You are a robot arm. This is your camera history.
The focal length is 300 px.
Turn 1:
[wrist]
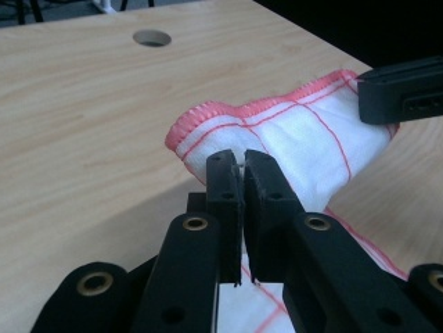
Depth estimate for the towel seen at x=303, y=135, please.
I'd say 13.3cm.

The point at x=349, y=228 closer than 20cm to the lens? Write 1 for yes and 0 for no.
0

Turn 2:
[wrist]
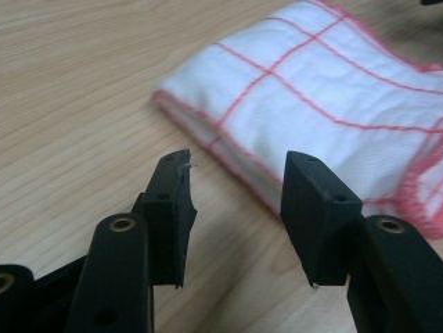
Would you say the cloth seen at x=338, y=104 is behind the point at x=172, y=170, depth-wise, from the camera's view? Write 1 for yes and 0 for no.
1

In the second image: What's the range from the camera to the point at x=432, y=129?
Around 13.8cm.

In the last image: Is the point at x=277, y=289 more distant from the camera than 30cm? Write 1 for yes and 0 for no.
0

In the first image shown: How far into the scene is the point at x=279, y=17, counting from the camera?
51.6cm from the camera.

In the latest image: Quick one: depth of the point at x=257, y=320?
It's 10.7cm away.

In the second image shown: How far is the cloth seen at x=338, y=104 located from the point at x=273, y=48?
Somewhere around 4.5cm.

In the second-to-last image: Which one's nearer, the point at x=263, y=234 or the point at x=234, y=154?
The point at x=263, y=234 sits closer.

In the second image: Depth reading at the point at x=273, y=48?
It's roughly 16.0cm from the lens.

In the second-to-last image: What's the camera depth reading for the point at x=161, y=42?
That's 41.6cm.

